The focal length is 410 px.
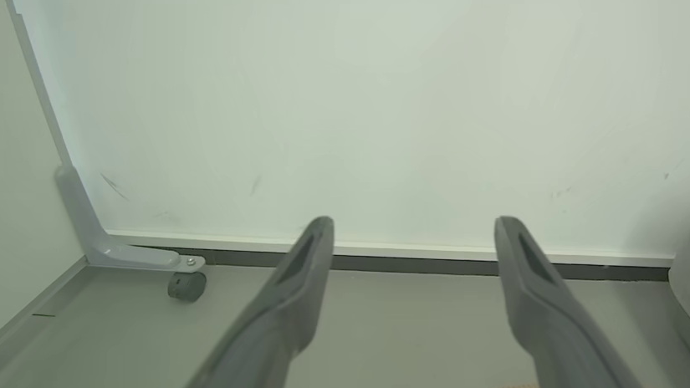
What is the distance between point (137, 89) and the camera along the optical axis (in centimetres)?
72.2

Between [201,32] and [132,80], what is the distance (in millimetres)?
148

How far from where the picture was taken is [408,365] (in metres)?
0.643

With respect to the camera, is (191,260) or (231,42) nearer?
(231,42)

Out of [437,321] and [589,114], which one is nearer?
[589,114]

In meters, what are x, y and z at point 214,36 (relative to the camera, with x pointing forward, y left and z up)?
(0.667, 0.197, 0.243)

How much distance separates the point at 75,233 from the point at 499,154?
754 millimetres

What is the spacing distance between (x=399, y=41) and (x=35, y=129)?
1.859 feet

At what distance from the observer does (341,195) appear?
2.512 ft

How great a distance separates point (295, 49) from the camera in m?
0.659

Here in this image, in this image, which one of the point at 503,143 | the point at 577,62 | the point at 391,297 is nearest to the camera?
the point at 577,62

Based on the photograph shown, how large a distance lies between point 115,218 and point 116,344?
9.99 inches

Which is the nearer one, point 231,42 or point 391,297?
point 231,42

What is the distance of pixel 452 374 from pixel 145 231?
64.7 centimetres

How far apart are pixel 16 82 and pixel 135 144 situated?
18.3cm

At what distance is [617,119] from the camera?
0.626 metres

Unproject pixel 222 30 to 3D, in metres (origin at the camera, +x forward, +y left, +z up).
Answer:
(0.661, 0.183, 0.250)

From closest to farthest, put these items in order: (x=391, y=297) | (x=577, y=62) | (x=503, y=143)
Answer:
(x=577, y=62) < (x=503, y=143) < (x=391, y=297)

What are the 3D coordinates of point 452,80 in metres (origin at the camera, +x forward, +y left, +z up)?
(0.642, -0.175, 0.184)

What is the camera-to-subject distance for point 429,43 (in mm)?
623

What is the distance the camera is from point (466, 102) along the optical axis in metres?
0.655

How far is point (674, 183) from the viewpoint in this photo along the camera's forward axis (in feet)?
2.165

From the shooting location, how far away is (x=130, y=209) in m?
0.838
